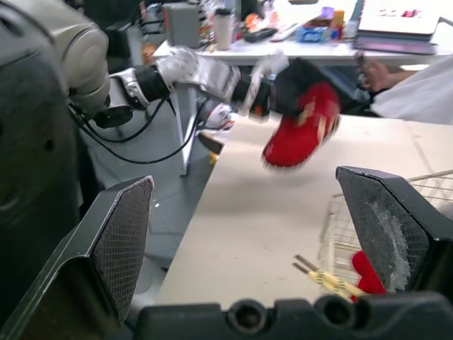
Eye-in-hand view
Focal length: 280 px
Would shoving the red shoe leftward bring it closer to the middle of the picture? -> Yes.
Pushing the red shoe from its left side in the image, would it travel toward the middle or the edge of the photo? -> The edge.
